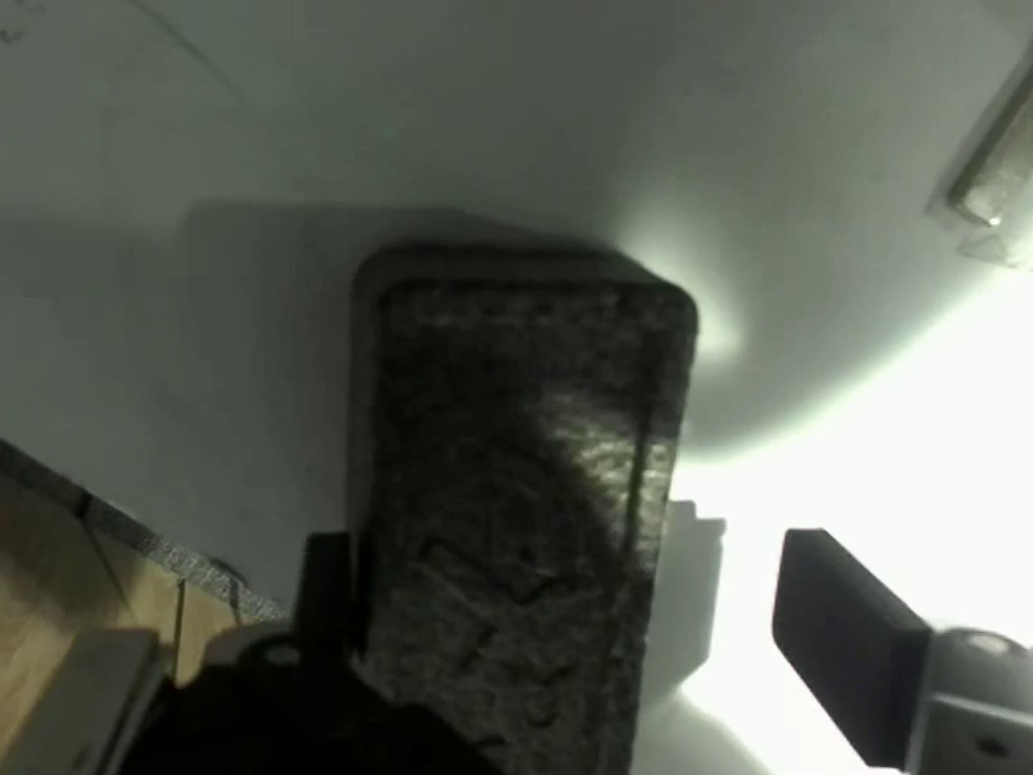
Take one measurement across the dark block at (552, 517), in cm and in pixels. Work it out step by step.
Actual size ≈ 5.1 cm
Endpoints: (350, 486), (662, 534)
Size in pixels = √((662 - 350)² + (534 - 486)²) = 316 px
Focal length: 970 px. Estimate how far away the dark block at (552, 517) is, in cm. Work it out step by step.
Distance from the camera = focal length × actual size / size in pixels = 970 × 5.1 / 316 = 15.7 cm
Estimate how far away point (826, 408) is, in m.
0.18
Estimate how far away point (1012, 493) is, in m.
0.20
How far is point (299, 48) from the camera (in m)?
0.15
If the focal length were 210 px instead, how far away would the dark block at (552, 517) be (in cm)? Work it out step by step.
Distance from the camera = focal length × actual size / size in pixels = 210 × 5.1 / 316 = 3.4 cm
